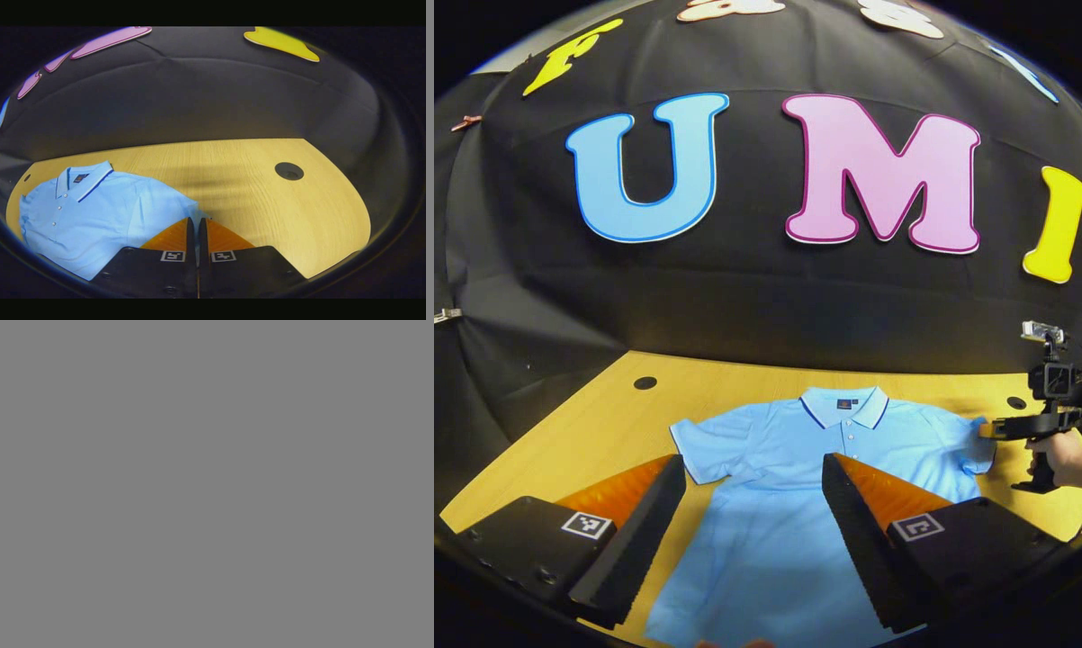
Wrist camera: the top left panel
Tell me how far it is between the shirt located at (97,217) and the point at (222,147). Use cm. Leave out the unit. 27.6
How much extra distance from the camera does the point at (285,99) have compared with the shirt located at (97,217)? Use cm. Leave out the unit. 11.0
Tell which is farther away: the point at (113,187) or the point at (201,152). point at (201,152)
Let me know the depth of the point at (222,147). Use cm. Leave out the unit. 28.3
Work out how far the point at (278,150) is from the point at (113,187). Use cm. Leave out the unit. 34.0
